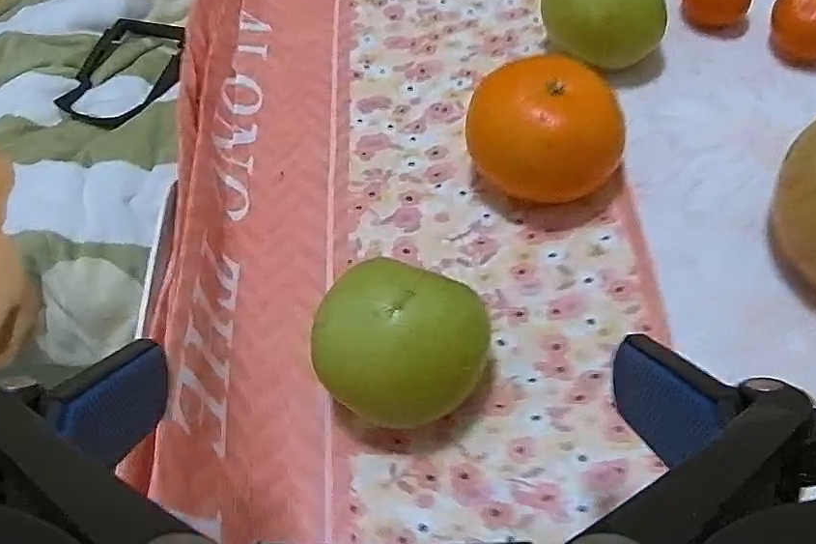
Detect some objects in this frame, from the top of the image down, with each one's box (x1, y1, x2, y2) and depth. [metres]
orange fruit: [465, 55, 625, 204]; 0.245 m
green apple: [311, 257, 491, 429]; 0.193 m

